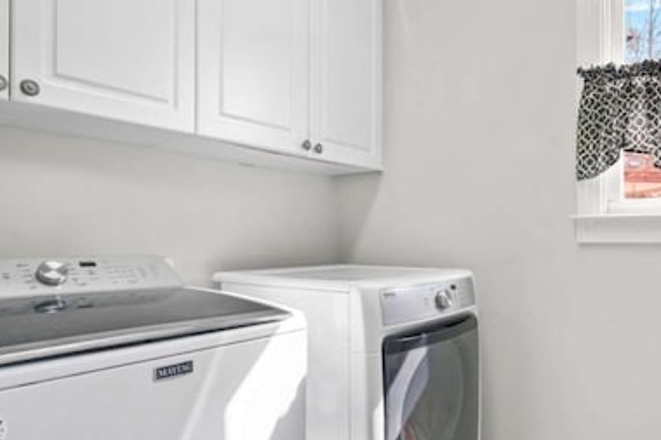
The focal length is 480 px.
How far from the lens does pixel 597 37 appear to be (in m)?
1.70

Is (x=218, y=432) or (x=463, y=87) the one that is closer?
(x=218, y=432)

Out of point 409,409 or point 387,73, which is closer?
point 409,409

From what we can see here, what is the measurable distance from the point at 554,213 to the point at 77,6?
1.62 metres

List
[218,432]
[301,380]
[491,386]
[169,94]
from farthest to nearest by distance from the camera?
1. [491,386]
2. [169,94]
3. [301,380]
4. [218,432]

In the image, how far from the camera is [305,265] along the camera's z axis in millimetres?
2371

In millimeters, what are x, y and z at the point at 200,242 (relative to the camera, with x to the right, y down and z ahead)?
(-475, 92, 1972)

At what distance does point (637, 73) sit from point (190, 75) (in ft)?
4.86

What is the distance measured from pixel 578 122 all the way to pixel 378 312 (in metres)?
1.04

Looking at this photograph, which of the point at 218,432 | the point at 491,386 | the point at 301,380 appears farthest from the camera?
the point at 491,386

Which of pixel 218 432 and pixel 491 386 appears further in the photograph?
pixel 491 386

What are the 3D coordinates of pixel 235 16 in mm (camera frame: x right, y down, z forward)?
(-292, -667, 1727)

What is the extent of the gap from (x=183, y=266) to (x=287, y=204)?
580 mm

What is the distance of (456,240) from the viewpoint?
205cm

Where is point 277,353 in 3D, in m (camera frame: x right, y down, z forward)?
(-0.12, 0.34, 1.25)

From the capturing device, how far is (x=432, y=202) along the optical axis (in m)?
2.14

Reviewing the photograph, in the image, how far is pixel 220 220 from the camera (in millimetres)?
2039

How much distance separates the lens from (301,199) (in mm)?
2369

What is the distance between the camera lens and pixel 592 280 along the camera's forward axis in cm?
165

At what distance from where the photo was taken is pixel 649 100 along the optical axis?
1524 millimetres

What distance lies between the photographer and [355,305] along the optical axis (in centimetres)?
139

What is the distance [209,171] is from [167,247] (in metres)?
0.34

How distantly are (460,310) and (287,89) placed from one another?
1028 mm
